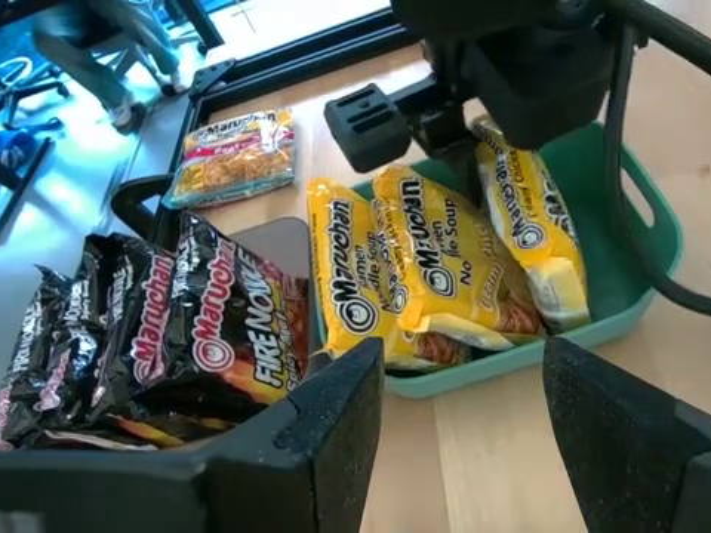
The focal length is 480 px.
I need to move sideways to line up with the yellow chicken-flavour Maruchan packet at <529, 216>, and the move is 1.9 inches right.
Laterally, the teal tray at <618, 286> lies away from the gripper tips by 4.9 inches right.
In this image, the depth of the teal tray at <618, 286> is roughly 12.8 inches.
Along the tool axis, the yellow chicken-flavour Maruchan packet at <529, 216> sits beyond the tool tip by 6.0 inches.
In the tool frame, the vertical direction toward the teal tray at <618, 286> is down.
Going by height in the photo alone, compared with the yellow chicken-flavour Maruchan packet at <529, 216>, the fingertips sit lower.
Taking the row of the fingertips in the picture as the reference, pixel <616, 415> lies below it.
